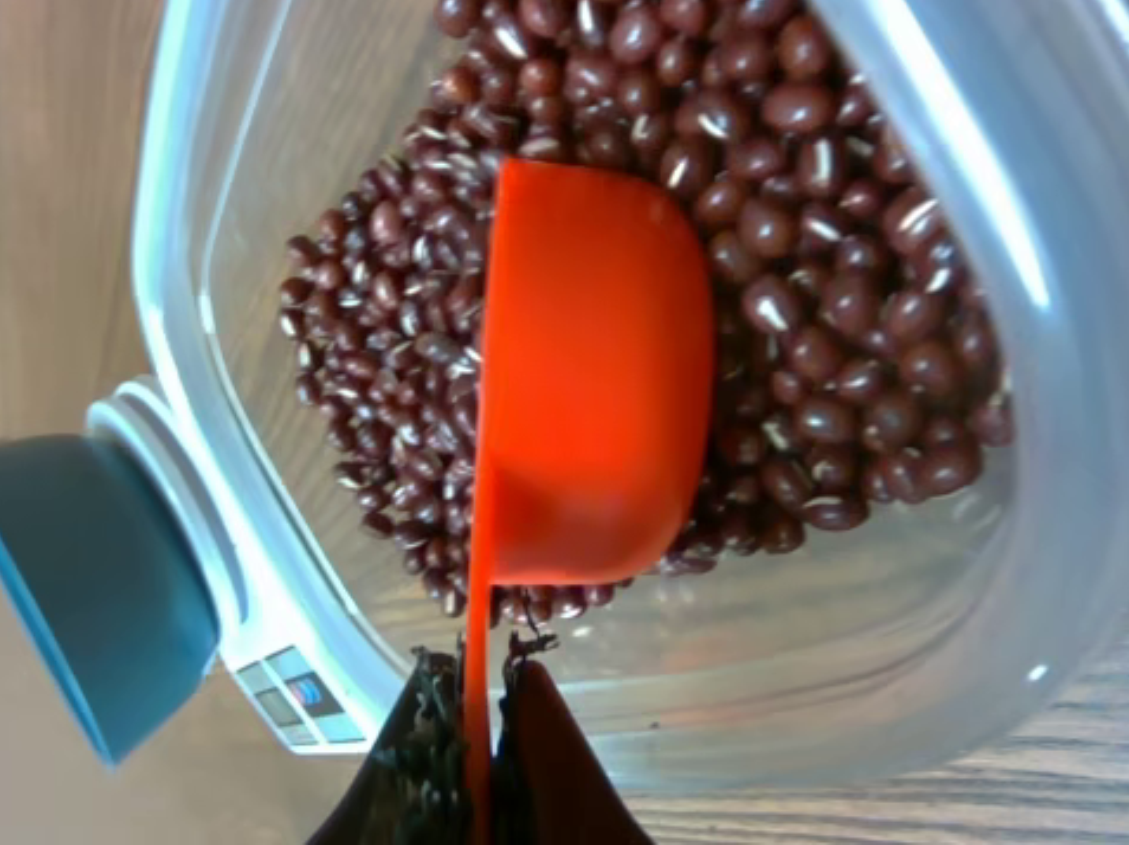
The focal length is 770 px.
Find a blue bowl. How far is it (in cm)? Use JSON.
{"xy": [69, 517], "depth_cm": 31.6}
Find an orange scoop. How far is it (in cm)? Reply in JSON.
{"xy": [600, 311], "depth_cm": 9.7}
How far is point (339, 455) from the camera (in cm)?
29.2
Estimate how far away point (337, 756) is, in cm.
44.2
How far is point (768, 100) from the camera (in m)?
0.092
